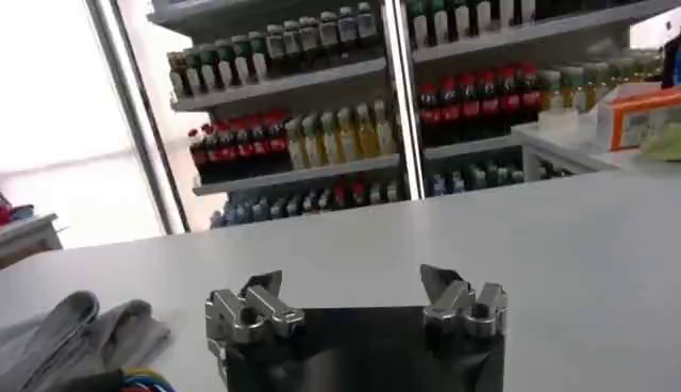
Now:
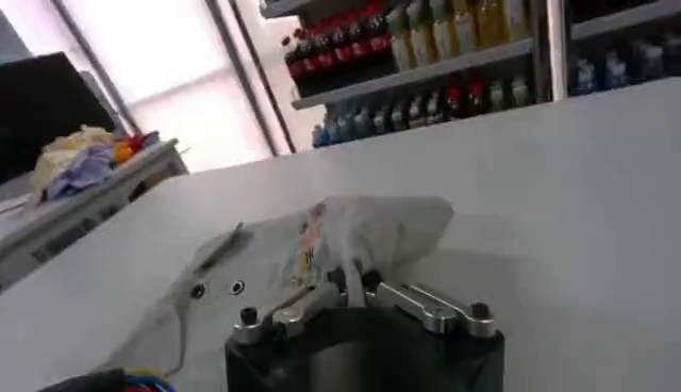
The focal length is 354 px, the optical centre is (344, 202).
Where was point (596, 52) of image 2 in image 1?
[447, 170]
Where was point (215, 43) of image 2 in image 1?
[120, 124]
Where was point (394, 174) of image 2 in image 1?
[264, 252]
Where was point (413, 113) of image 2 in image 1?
[306, 206]
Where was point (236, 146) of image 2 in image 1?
[128, 225]
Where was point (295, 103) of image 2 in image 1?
[195, 190]
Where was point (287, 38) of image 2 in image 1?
[195, 131]
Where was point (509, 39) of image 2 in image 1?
[381, 154]
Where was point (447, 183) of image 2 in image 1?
[301, 259]
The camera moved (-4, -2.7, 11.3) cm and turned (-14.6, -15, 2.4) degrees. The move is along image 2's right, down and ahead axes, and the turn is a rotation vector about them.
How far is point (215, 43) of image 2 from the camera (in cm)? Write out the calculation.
Same point in image 1: (120, 124)
Lens distortion: small
With the camera's turn undone = (120, 124) rotated by (14.6, 15, -2.4) degrees = (217, 45)
Disparity in x = 217 − 215 = 2 px, too small to triangulate
Depth ≈ 216.7 cm
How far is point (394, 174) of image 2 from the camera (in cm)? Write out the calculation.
Same point in image 1: (264, 252)
Lens distortion: small
With the camera's turn undone = (264, 252) rotated by (14.6, 15, -2.4) degrees = (359, 162)
Disparity in x = 359 − 394 = -35 px
Pixels from centre = 359 − 344 = 15 px
Depth = (focal length × move right − pixels from centre × move ahead) / disparity = (354 × (-4) − 15 × 11.3) / (-35) = (-1416 − 169.5) / (-35) = -1585.5 / (-35) = 45.3 cm
